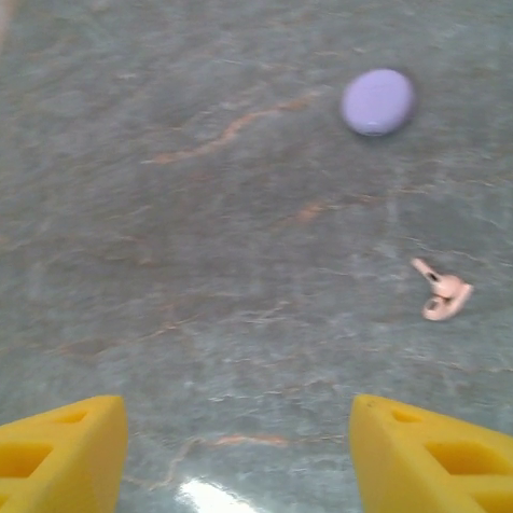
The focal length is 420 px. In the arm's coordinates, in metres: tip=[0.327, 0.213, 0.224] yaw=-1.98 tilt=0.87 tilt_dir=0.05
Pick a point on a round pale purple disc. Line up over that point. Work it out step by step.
Round pale purple disc: pixel (377, 101)
Going straight down, the gripper lands at: (390, 395)
Gap right in the picture ≈ 0.017 m, after correcting for the viewing angle (in raw pixels, the point is left of the landing spot)
Gap up in the picture ≈ 0.200 m
Picture right, in the arm's axes = (cos(yaw), sin(yaw)) = (cos(-1.98), sin(-1.98)) = (-0.398, -0.917)
Picture up, in the arm's axes = (-sin(yaw), cos(yaw)) = (0.917, -0.398)
Move = gap right · picture right + gap up · picture up = 0.017 · (-0.398, -0.917) + 0.200 · (0.917, -0.398) = (0.177, -0.095) m
Goal = tip + move = (0.327, 0.213) + (0.177, -0.095) = (0.504, 0.118) m
Distance to move = √(0.177² + (-0.095)²) = 0.201 m
Lined up before the move (within 0.02 m)? 0.201 ≥ 0.02, so no
